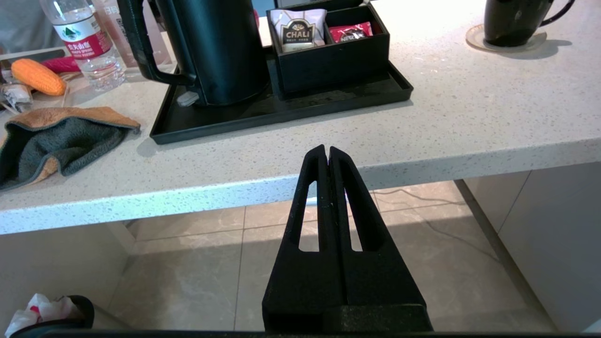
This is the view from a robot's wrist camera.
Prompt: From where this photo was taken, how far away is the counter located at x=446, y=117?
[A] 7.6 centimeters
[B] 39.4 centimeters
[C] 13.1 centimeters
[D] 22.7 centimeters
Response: [B]

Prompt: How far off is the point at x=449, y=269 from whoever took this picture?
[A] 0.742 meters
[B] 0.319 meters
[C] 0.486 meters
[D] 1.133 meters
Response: [D]

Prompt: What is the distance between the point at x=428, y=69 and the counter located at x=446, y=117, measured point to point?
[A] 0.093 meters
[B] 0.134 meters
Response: [B]

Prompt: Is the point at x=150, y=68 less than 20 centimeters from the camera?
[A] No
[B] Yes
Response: [A]

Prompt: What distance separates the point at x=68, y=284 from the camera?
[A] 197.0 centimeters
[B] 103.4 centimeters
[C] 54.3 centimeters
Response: [B]

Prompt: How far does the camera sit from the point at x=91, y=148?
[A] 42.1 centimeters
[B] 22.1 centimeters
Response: [A]

